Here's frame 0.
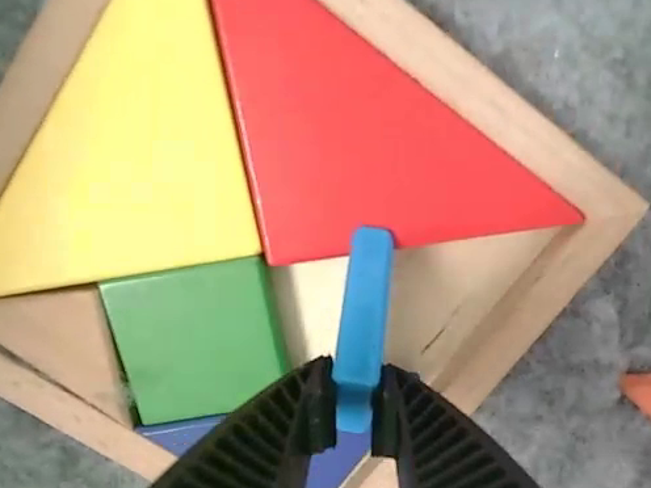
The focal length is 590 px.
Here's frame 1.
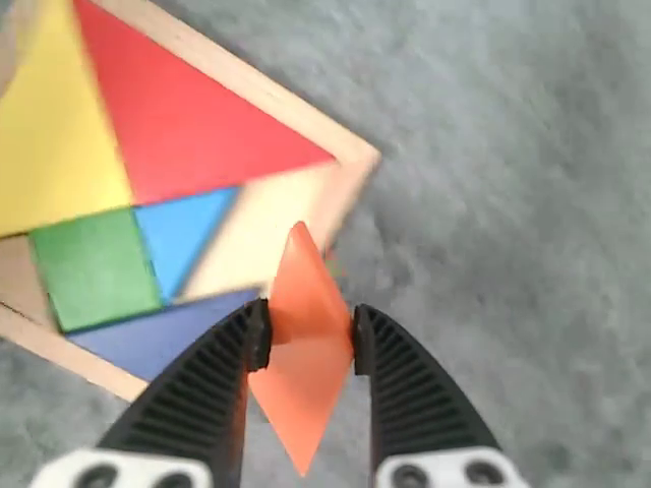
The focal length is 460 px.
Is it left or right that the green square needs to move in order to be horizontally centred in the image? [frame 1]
right
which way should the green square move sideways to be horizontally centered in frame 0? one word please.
right
